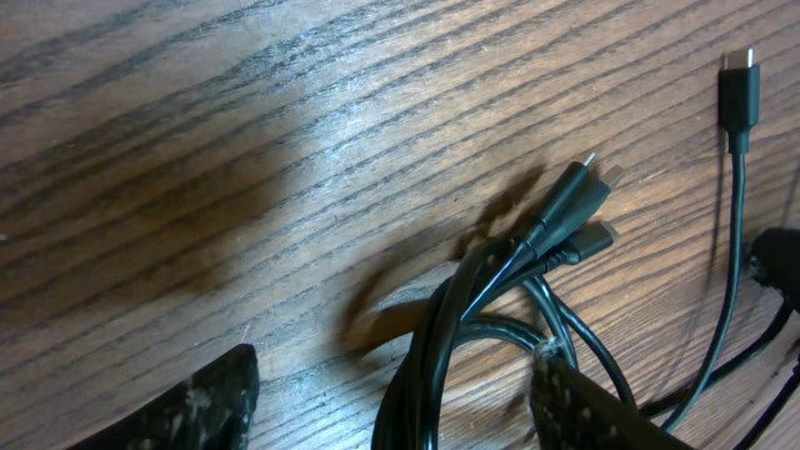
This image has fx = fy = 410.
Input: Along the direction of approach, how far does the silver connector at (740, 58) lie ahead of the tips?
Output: 0.108 meters
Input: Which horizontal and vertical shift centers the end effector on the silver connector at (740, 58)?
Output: 0.140 meters right, then 0.061 meters up
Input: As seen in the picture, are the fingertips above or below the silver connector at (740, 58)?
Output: below
